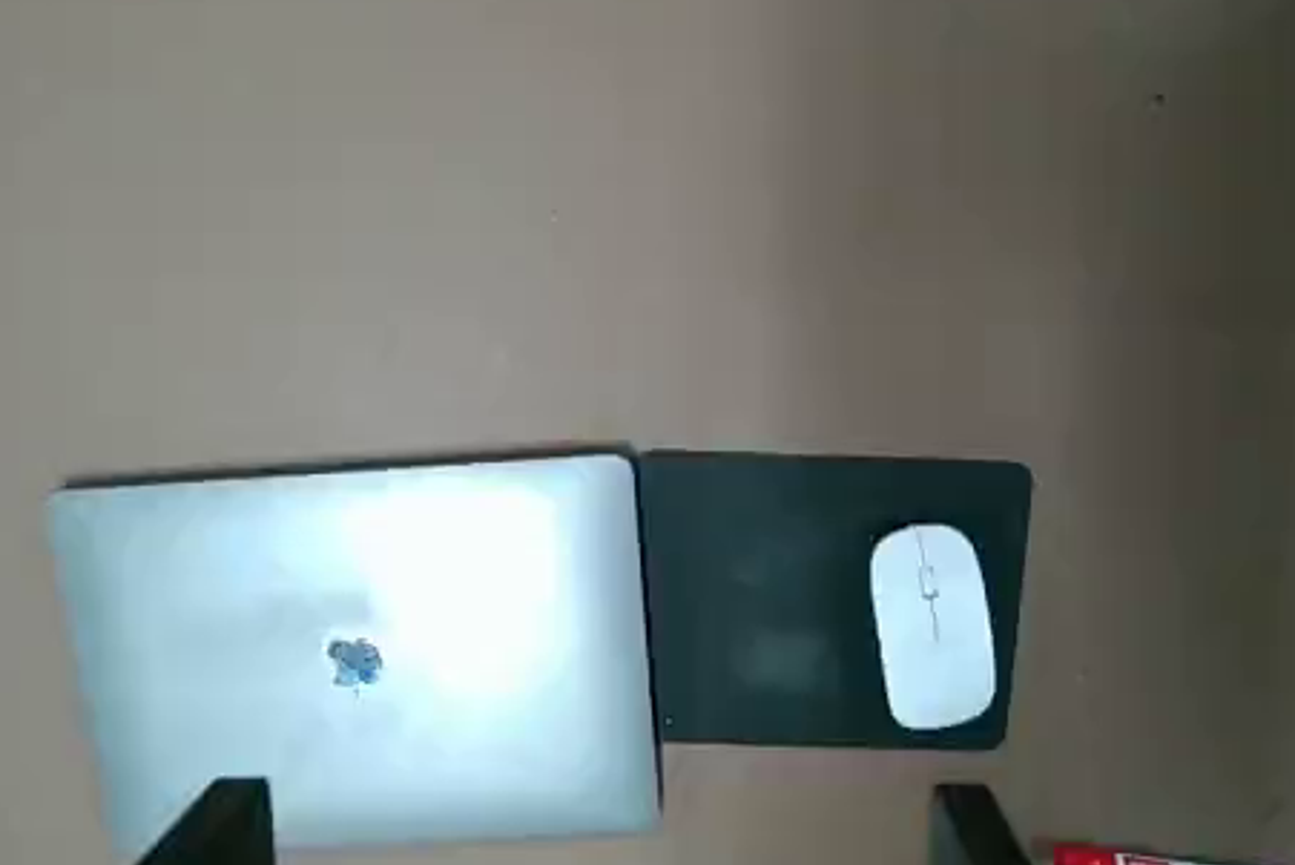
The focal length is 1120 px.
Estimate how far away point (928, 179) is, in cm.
55.3
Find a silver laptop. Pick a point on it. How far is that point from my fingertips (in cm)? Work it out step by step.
Where the fingertips would meet: pixel (609, 794), depth ~ 15.6 cm
Silver laptop: pixel (397, 645), depth ~ 58.7 cm
Ahead = object depth - fingertip depth = 58.7 - 15.6 = 43.1 cm
Right of the fingertips ~ -13.4 cm
Down from the fingertips ~ 6.1 cm
Straight-line distance = sqrt(ahead**2 + right**2 + down**2) = sqrt(43.1**2 + (-13.4)**2 + 6.1**2) = 45.5 cm
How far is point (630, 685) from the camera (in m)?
0.592
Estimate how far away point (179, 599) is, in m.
0.583
